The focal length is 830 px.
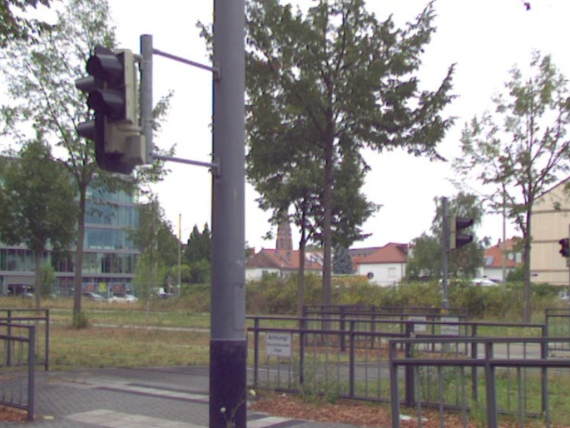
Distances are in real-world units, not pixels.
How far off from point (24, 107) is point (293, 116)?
34.2 feet

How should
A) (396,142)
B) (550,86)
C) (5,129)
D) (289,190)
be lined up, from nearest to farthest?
1. (396,142)
2. (5,129)
3. (550,86)
4. (289,190)

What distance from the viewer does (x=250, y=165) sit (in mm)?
7544

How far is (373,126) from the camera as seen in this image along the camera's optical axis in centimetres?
2168

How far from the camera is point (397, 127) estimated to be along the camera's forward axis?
829 inches

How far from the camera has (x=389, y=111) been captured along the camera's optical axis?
1857 centimetres

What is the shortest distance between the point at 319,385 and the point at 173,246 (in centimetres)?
3397

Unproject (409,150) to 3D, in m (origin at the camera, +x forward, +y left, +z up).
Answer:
(21.40, -3.12, 1.54)

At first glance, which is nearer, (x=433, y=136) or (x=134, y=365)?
(x=134, y=365)

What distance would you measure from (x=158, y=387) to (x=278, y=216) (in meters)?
26.9

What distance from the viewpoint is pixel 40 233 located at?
4875 centimetres

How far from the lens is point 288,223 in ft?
122

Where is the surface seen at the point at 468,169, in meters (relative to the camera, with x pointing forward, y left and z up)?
(31.30, -6.73, 1.57)

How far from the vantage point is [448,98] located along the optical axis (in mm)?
20215

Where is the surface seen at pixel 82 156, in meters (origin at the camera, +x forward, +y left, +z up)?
(27.00, 6.65, 1.81)

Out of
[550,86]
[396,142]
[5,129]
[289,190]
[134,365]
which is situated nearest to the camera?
[134,365]

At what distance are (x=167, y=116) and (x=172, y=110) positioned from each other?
0.28m

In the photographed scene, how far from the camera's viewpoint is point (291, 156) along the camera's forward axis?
21094 millimetres

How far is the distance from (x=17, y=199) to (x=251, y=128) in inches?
1688

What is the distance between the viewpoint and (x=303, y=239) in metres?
36.3

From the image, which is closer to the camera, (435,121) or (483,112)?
(435,121)

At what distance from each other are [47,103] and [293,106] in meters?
12.3

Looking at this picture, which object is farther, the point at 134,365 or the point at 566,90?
the point at 566,90
